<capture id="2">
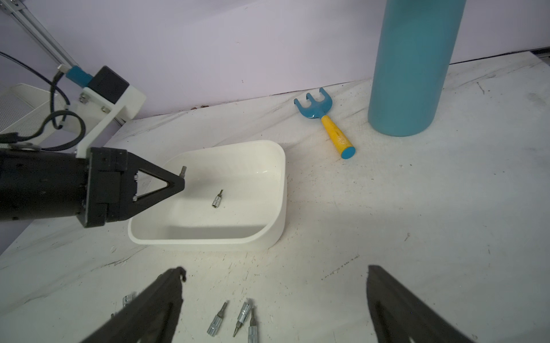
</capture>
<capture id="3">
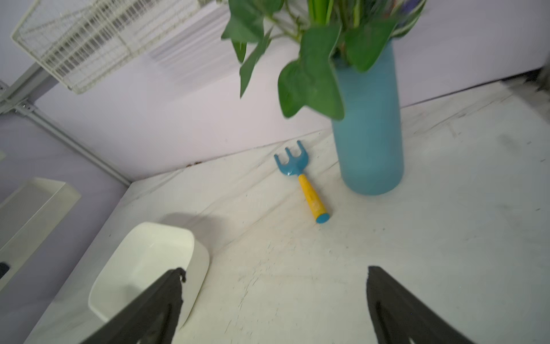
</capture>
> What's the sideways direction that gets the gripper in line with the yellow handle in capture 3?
Right.
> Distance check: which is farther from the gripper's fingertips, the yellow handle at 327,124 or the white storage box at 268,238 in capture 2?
The yellow handle.
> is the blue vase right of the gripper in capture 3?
Yes.
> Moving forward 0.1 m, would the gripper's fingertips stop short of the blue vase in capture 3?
Yes.
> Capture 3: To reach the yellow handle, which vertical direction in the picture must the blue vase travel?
Down.
